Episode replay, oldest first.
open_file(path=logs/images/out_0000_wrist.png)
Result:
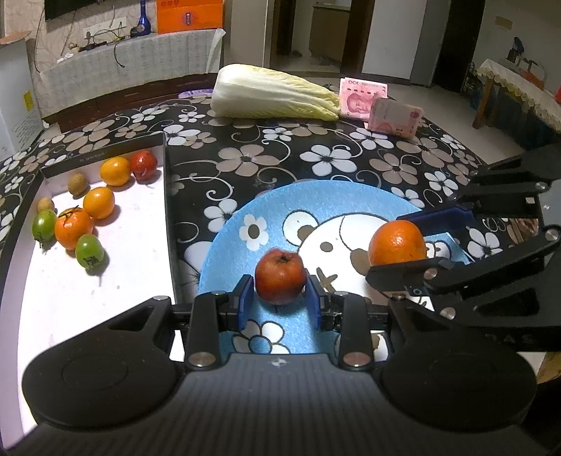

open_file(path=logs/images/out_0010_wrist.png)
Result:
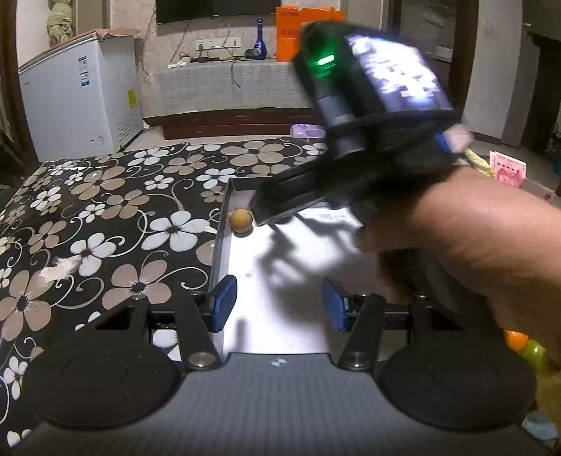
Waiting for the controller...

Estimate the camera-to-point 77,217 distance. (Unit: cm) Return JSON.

{"estimate_cm": 28.0}

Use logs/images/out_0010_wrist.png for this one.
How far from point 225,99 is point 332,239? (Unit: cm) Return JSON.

{"estimate_cm": 154.9}

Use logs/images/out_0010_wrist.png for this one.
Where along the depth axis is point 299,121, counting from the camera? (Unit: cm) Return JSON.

{"estimate_cm": 165.9}

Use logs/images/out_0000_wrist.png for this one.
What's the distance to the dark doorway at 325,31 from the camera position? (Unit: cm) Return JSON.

{"estimate_cm": 261.2}

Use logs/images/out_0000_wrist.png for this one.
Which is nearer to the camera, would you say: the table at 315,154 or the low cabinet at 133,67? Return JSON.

{"estimate": "table"}

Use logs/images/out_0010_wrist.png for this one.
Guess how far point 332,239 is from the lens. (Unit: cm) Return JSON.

{"estimate_cm": 26.3}

